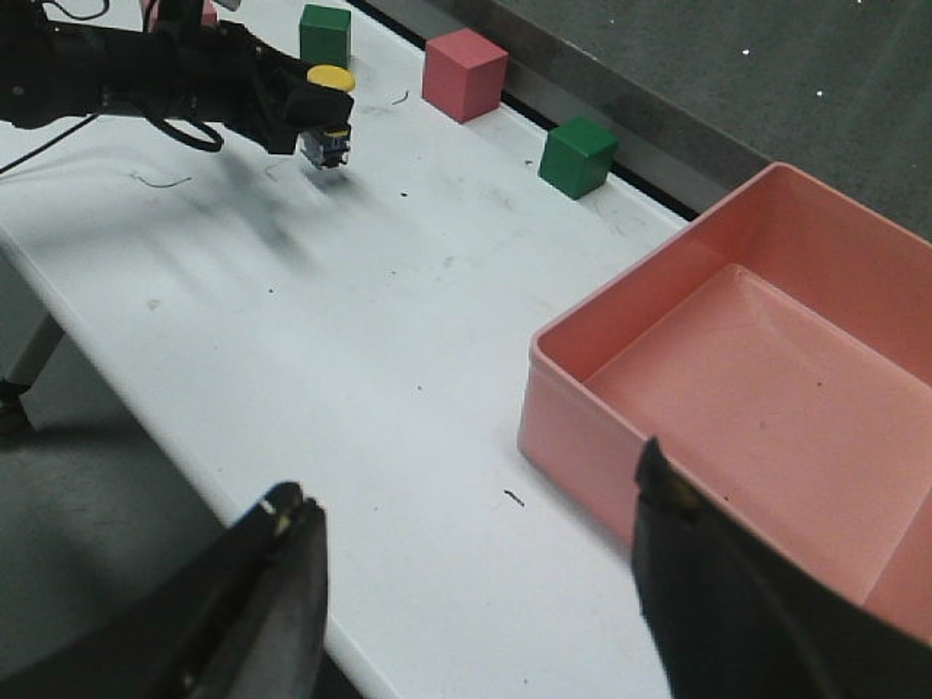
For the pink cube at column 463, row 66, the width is 8 centimetres.
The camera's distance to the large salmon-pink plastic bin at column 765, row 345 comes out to 57 centimetres.
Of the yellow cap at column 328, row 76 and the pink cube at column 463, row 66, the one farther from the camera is the pink cube.
